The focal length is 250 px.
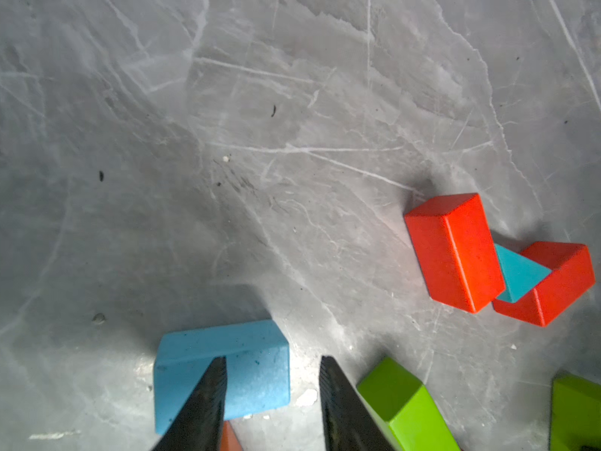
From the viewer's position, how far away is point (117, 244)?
0.113 metres

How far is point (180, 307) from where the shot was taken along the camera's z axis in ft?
0.406

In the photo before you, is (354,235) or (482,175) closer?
(354,235)

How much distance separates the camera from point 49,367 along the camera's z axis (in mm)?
105

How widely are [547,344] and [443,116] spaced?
7.91 inches

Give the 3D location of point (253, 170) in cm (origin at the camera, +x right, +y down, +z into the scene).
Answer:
(-2.6, -2.7, 13.4)

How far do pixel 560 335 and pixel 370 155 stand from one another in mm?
230

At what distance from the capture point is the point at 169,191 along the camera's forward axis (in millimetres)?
120

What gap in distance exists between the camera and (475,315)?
19.6 cm

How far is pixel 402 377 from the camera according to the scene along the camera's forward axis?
0.494ft

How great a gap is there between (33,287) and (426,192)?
0.219m

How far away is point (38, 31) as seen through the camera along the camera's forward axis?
0.327ft

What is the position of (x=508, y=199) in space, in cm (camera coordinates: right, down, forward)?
(15.6, -1.9, 20.3)

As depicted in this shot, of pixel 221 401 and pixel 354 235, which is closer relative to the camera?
pixel 221 401

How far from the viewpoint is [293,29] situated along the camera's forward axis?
0.458ft

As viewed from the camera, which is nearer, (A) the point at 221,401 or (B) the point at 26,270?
(A) the point at 221,401

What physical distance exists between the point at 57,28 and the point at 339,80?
5.39 inches
